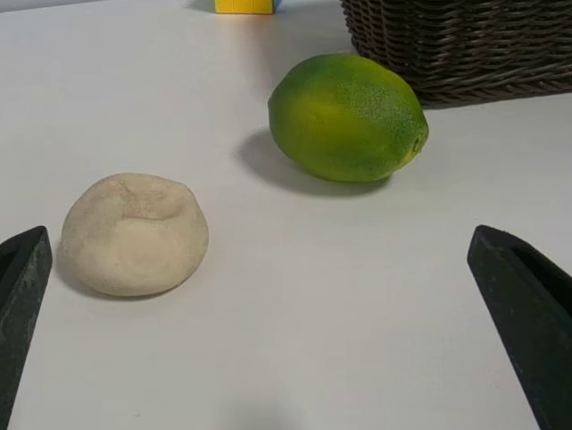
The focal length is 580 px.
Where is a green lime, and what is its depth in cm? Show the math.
Pixel: (348, 117)
Endpoints: (294, 67), (397, 170)
Apparent size = √((397 - 294)² + (170 - 67)²) = 146 px
Actual size ≈ 7.3 cm
Depth = focal length · actual size / apparent size = 580 · 7.3 / 146 = 29.0 cm
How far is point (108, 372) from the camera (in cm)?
23.3
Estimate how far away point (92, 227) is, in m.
0.257
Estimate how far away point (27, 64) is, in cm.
49.0
